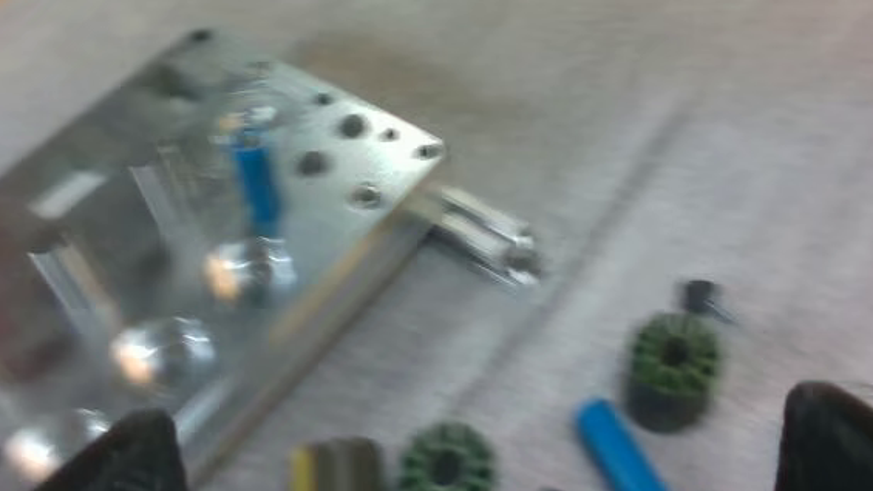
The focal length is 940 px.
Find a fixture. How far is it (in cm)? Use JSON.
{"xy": [156, 255], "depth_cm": 42.2}
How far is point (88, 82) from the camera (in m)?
0.574
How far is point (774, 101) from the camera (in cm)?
52.2
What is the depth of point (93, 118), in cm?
47.7
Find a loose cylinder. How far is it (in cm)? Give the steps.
Position in the image: (626, 487)
Edges: (609, 483), (646, 459)
Size in pixels = sqrt((646 - 609)^2 + (483 - 459)^2) = 44 px
Physical size ≈ 1.8 cm
Distance from the camera = focal length * physical size / size in pixels = 940 * 1.8 / 44 = 38.5 cm
